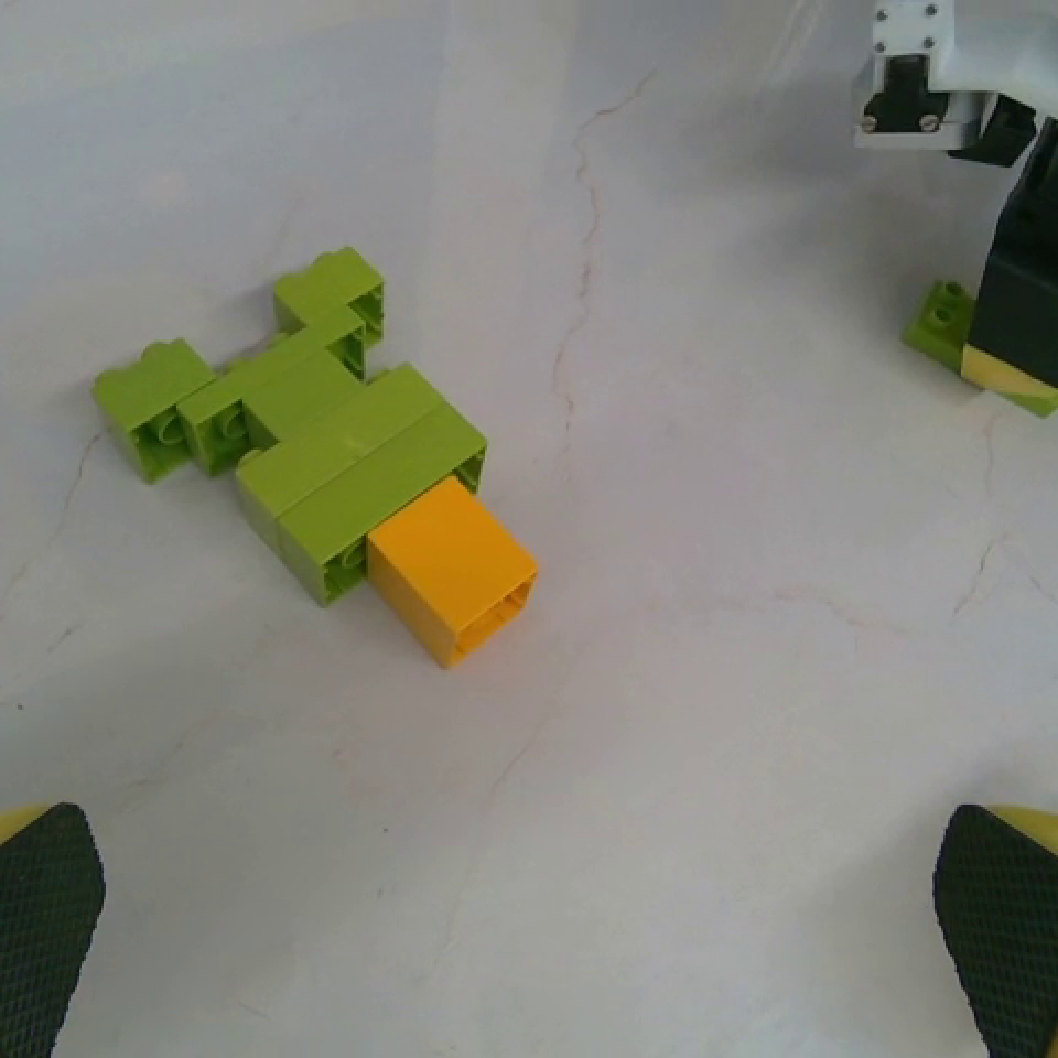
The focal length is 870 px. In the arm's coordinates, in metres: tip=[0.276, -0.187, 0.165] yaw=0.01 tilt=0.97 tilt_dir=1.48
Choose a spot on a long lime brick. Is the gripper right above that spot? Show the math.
Long lime brick: at (322, 530)
Spot straight below the gripper: (432, 944)
Offset right in the image ≈ -0.036 m
Offset up in the image ≈ 0.100 m
Image right, in the arm's axes = (cos(yaw), sin(yaw)) = (cos(0.01), sin(0.01)) = (1.000, 0.010)
Image up, in the arm's axes = (-sin(yaw), cos(yaw)) = (-0.010, 1.000)
Move = offset right × image right + offset up × image up = -0.036 × (1.000, 0.010) + 0.100 × (-0.010, 1.000) = (-0.037, 0.100) m
Target = tip + move = (0.276, -0.187) + (-0.037, 0.100) = (0.239, -0.087) m
Distance to move = √((-0.037)² + 0.100²) = 0.107 m
Lined up (within 0.02 m)? 0.107 ≥ 0.02, so no
